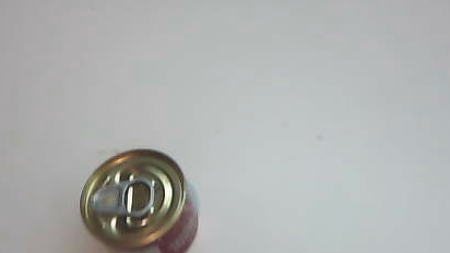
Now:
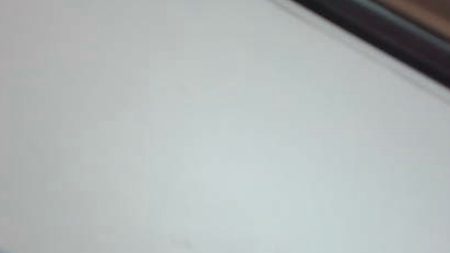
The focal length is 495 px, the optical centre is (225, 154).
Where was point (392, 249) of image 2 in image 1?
[351, 93]
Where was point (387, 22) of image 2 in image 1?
out of view
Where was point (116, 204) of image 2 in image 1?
[37, 134]
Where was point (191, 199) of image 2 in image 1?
[116, 108]
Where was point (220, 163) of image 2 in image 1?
[143, 66]
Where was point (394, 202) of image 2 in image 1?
[346, 47]
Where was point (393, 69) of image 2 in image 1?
out of view
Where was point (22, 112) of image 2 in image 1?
out of view
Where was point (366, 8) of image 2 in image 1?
out of view
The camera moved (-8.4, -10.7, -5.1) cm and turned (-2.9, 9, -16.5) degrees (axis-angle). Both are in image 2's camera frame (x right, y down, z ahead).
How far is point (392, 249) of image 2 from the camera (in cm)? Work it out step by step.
Match in image 1: (351, 93)
Lens distortion: small
Corrected for the turn = (351, 93) rotated by (2.9, -9, 16.5) degrees = (287, 96)
Parallax in y = 96 - 249 = -153 px
Pixels from centre = 96 - 154 = -58 px
Depth = (focal length · move down - pixels from centre · move ahead) / parallax = (495 · (-10.7) - (-58) · (-5.1)) / (-153) = (-5296.5 - 295.8) / (-153) = -5592.3 / (-153) = 36.6 cm
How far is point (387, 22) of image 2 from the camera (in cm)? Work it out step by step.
Match in image 1: out of view, so can't triangulate
Depth by eye ≈ 48.8 cm
